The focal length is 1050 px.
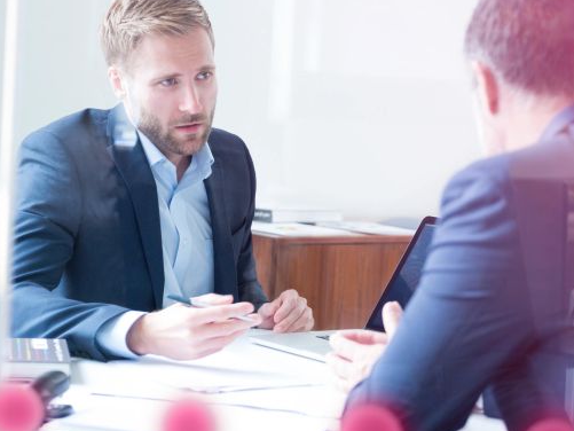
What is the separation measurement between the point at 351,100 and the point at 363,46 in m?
0.09

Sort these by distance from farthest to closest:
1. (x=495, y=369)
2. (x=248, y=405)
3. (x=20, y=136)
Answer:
(x=20, y=136), (x=248, y=405), (x=495, y=369)

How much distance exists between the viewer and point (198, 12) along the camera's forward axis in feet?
6.06

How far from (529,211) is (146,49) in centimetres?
92

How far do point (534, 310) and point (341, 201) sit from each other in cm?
54

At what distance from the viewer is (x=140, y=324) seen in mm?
1765

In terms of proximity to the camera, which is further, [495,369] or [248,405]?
[248,405]

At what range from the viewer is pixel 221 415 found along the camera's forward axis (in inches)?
58.9

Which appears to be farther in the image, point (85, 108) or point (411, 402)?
point (85, 108)

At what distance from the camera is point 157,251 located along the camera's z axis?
6.23 ft

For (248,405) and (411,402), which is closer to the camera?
(411,402)

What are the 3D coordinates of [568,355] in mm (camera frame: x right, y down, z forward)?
(351, 175, 1297)

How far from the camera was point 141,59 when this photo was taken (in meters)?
1.89

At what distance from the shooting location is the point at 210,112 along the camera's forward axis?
187 centimetres

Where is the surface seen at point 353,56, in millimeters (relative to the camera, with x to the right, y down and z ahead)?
(104, -247, 1638)

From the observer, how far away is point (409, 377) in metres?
1.23

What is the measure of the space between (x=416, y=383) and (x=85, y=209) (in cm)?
88

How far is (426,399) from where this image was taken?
124cm

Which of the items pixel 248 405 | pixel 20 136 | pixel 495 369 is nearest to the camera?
pixel 495 369

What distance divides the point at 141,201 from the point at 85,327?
0.25 meters

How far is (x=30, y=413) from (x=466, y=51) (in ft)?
2.45

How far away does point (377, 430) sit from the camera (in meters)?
1.30

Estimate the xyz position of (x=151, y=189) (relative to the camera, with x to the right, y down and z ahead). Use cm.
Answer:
(-24, -5, 190)
